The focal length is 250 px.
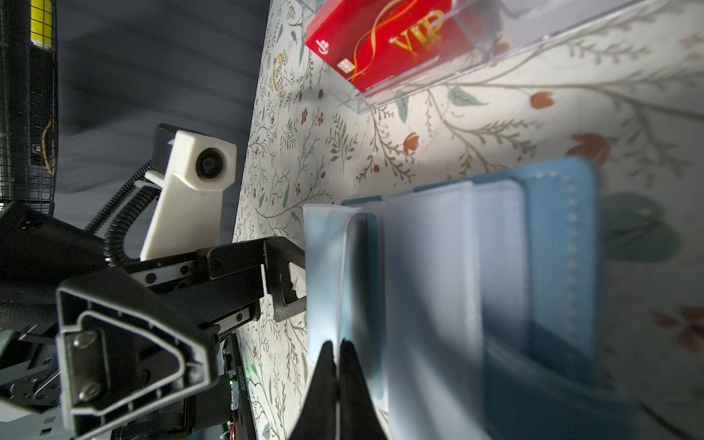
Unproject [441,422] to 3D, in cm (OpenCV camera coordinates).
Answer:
(3.4, 6.4, 8.1)

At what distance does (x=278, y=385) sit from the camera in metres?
0.277

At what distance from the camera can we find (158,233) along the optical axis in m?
0.159

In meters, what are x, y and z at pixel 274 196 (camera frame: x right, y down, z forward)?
(-0.092, -0.024, 0.351)

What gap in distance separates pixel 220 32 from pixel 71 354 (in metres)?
0.573

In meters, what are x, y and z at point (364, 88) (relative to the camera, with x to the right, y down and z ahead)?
(0.017, -0.081, 0.168)

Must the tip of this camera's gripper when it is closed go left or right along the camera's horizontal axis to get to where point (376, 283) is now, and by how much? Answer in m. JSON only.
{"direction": "right", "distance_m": 0.017}

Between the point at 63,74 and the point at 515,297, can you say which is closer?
the point at 515,297

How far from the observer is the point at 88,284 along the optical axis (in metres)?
0.107

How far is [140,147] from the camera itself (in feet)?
1.615

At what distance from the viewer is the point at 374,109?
177 millimetres

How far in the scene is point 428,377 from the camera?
84 millimetres

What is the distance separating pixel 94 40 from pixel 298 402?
0.610 meters

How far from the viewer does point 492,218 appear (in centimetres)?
7.2

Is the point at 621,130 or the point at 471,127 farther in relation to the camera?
the point at 471,127

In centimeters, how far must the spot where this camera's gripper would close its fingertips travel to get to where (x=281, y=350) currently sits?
22.0

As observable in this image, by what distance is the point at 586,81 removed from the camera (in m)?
0.082

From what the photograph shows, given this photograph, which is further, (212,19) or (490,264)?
(212,19)

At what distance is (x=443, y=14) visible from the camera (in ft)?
0.336

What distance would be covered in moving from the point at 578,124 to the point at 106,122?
646mm

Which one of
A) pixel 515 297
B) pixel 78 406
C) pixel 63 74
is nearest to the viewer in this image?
pixel 515 297

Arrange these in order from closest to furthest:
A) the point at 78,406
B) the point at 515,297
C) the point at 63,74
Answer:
the point at 515,297 → the point at 78,406 → the point at 63,74

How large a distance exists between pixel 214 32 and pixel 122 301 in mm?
562

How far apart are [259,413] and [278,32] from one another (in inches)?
20.81

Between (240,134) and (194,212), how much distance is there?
45.1 cm

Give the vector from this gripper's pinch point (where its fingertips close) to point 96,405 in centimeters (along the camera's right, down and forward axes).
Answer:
(-9.9, 2.4, 0.8)

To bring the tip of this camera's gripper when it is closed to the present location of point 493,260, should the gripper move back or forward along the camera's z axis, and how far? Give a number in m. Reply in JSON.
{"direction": "back", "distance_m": 0.023}
